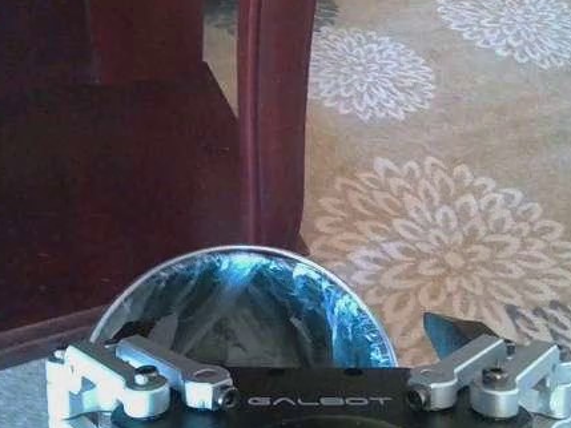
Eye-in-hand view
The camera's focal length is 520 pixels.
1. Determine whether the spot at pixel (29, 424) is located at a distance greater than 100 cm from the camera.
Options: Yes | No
No
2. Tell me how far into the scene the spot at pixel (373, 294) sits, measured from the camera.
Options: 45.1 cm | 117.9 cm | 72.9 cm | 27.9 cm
72.9 cm
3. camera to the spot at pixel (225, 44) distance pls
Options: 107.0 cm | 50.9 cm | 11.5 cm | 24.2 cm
107.0 cm
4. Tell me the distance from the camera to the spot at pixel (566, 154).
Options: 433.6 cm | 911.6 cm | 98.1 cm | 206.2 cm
98.1 cm
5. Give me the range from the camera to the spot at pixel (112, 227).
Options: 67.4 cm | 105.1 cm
67.4 cm
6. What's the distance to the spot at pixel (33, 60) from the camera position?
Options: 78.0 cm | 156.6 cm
78.0 cm
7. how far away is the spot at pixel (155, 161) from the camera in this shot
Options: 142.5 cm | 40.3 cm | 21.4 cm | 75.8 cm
75.8 cm
